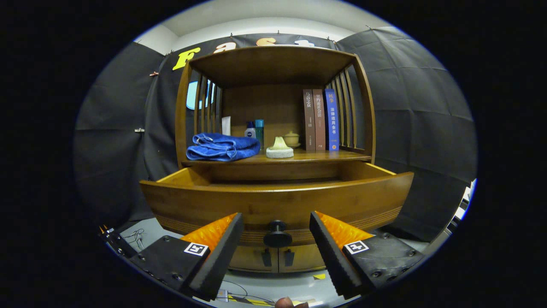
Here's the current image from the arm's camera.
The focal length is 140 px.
Q1. In this image, is the cream lidded pot at (291, 139) over 0.37 m away from the camera?
A1. yes

Q2. am i right that the brown wooden cabinet at (274, 63) is further from camera than the pulled-out wooden drawer at (277, 203)
A2. yes

Q3. Between the teal bottle at (260, 131) and point (231, 219), which is at greater depth?
A3. teal bottle at (260, 131)

Q4. Could you estimate how far the folded blue towel at (222, 147) is from the camera, in meters? Number only.
A4. 0.349

Q5. Work out how far point (195, 242) is from the camera's viewpoint. Report lengths in meters. Number only.
A5. 0.073

Q6. How far off is point (322, 250) from whoever took this picture, in meters? Number only.
A6. 0.086

